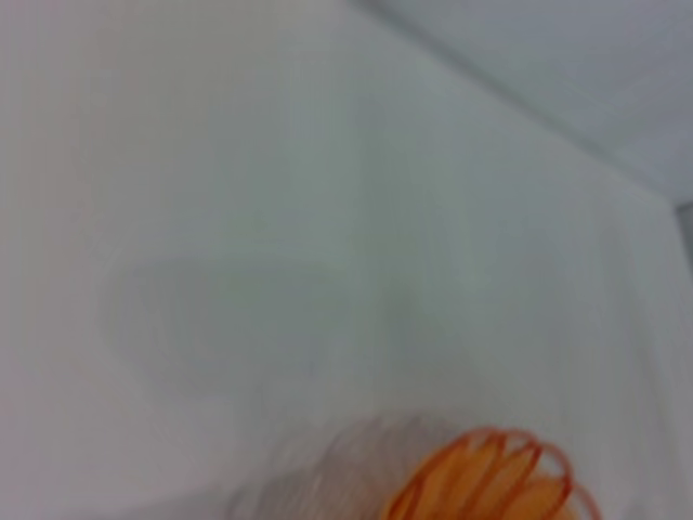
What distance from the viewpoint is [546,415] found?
43.2 cm

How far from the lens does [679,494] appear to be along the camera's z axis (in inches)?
22.16

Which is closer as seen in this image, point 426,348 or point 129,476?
point 129,476

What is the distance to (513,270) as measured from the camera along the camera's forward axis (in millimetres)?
459

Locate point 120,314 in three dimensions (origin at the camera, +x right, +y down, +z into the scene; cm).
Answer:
(-7.5, 1.8, 22.8)

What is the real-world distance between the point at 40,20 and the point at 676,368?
62.9cm

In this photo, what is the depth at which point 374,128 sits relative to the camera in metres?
0.378

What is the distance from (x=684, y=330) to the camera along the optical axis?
2.319 feet

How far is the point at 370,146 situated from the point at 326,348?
0.129 meters

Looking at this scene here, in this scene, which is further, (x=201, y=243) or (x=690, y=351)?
(x=690, y=351)

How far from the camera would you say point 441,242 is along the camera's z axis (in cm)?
39.8

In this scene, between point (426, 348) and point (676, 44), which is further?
point (676, 44)

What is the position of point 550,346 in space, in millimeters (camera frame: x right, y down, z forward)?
(149, 59, 466)

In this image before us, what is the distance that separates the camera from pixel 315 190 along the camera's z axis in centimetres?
32.4

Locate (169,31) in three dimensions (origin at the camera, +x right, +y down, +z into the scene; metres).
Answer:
(-0.072, -0.098, 0.282)

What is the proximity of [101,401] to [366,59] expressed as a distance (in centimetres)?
26.0

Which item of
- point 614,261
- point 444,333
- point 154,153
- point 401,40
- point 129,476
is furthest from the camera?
point 614,261

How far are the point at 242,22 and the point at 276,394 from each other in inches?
6.98

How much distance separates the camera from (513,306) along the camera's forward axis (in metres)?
0.443

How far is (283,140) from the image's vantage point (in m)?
0.317

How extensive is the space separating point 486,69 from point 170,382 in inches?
14.15

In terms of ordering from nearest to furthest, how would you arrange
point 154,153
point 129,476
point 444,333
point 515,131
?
point 129,476, point 154,153, point 444,333, point 515,131

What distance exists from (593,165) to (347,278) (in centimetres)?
41.2
